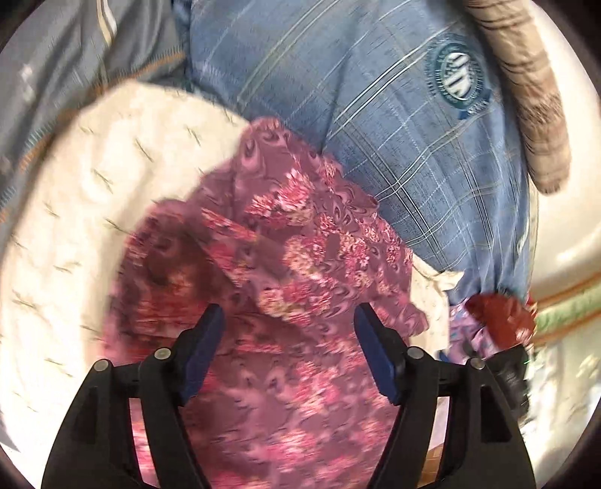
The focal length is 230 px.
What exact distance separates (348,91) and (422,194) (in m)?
0.239

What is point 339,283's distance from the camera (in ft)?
0.888

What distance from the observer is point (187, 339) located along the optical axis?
0.264 ft

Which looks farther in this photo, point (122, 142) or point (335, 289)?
point (335, 289)

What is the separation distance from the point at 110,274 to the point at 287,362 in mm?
168

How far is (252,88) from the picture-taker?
0.254 meters

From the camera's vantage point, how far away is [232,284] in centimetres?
18.1

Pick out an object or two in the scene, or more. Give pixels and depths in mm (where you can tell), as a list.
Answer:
- striped beige bolster (526, 94)
- red scrunched cloth (503, 320)
- maroon floral garment (285, 263): 224 mm
- blue plaid pillow (375, 131): 304 mm

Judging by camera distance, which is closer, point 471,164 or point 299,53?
point 299,53

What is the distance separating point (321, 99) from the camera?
270 mm

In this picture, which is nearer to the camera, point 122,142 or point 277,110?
point 122,142

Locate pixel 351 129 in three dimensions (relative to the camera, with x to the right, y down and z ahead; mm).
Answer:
(87, -175, 302)

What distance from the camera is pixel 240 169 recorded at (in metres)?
0.201

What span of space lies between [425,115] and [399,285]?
0.293 metres

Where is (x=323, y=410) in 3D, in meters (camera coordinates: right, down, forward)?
(0.034, 0.174, 0.202)

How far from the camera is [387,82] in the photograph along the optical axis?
24.9 cm

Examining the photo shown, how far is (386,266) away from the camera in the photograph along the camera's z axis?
352 millimetres

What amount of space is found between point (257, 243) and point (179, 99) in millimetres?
183
